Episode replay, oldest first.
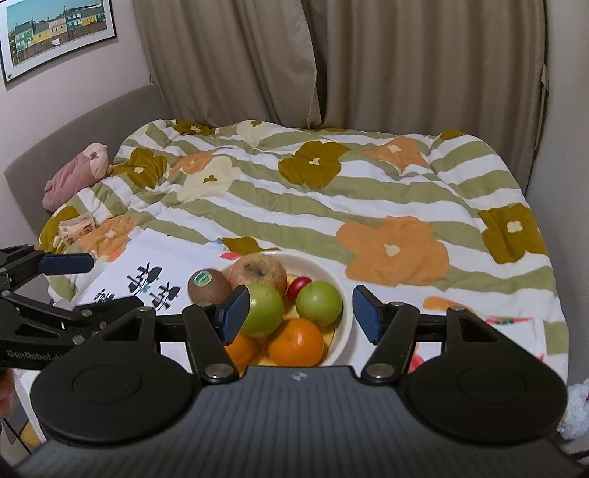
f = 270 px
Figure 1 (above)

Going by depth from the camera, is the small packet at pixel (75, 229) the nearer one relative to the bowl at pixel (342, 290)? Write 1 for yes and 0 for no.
0
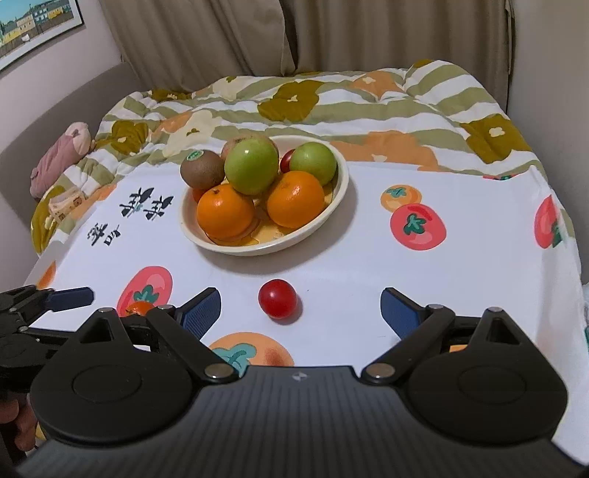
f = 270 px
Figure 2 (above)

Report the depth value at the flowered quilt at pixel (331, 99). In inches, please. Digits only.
31.6
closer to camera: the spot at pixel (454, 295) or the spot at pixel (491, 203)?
spot at pixel (454, 295)
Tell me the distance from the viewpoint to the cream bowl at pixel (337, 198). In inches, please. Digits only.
10.2
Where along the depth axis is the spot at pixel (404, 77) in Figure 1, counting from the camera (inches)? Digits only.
39.7
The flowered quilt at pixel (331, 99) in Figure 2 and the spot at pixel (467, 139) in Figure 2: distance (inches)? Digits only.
17.1
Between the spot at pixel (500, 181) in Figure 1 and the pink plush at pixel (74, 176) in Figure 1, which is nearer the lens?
spot at pixel (500, 181) in Figure 1
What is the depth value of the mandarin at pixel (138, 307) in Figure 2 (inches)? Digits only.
8.7
